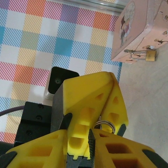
- Needed: the hand-frame displacement taking the fingertips to the key @ 106,124. A rough figure will do.
- right: 2 centimeters, up: 0 centimeters, forward: 1 centimeter
- How far would my fingertips travel in a straight line to get to the tin @ 141,28? A rough figure will do.
- approximately 35 centimeters
